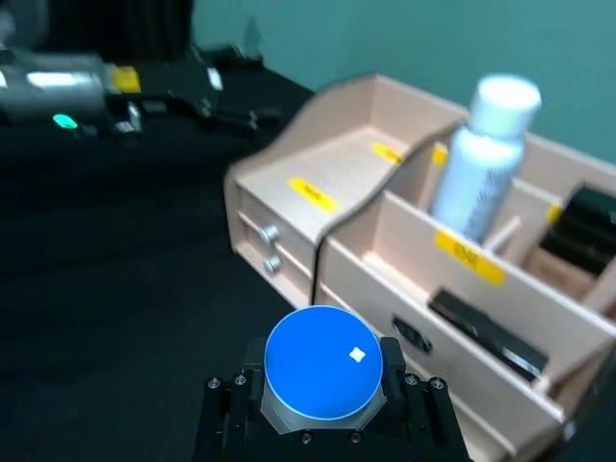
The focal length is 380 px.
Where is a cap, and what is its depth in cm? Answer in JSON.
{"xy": [505, 105], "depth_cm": 20.7}
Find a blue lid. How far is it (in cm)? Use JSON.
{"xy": [323, 360], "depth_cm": 15.3}
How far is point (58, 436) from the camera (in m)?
0.244
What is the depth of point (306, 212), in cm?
29.5
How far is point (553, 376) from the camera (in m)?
0.232
